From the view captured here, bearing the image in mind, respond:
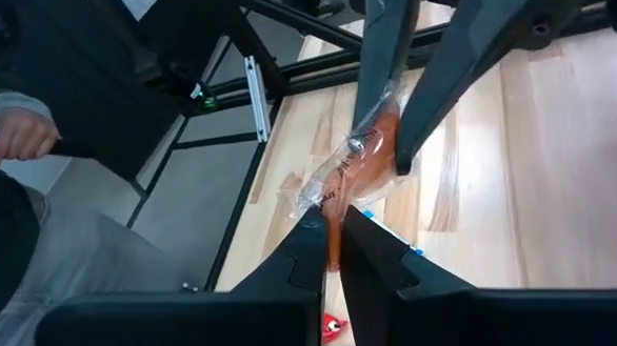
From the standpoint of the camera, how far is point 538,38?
11.7 centimetres

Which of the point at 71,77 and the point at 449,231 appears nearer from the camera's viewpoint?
the point at 449,231

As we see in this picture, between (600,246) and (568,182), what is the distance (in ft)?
0.23

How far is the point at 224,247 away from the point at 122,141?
219.6 centimetres

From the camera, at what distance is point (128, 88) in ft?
7.75

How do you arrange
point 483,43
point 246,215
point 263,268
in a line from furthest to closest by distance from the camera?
point 246,215, point 483,43, point 263,268

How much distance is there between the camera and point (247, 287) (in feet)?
0.19

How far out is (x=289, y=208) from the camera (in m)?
0.51

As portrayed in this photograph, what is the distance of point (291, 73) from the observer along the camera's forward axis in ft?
2.22

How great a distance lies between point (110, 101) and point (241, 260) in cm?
224.1

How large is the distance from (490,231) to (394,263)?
13.40 inches

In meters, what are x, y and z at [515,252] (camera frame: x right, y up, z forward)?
(0.204, -0.079, 0.338)

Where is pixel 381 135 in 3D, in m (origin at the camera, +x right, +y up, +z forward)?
(0.022, 0.011, 0.101)

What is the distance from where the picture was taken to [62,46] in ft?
6.56

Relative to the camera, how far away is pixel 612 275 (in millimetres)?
295

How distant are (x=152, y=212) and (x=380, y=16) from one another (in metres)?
2.23

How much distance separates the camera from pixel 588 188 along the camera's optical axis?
340 mm

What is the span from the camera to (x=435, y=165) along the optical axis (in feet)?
1.42

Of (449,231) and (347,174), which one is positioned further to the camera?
(449,231)

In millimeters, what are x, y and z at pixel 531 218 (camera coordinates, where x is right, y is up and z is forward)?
(227, -46, 349)

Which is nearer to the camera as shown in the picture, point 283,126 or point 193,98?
point 283,126

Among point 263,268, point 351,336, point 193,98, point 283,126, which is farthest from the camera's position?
point 193,98

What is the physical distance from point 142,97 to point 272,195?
7.550 feet
